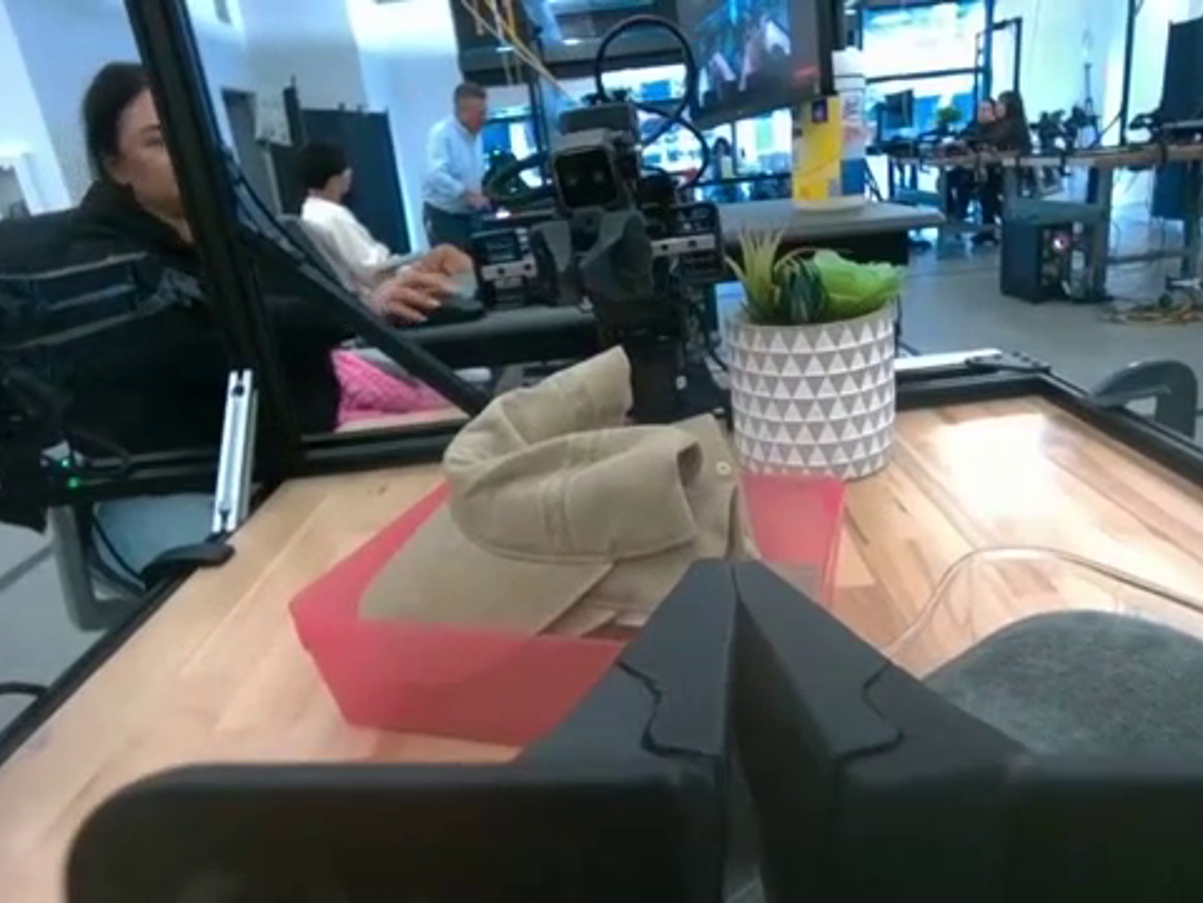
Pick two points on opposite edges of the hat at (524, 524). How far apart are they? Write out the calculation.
Physical size ~ 19.6 cm
Edge pixels: (366, 590), (725, 441)
Size in the image = sqrt((725 - 366)**2 + (590 - 441)**2) = 389 px
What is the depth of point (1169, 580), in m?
0.458
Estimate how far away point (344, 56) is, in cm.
419.1
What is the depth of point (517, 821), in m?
0.034
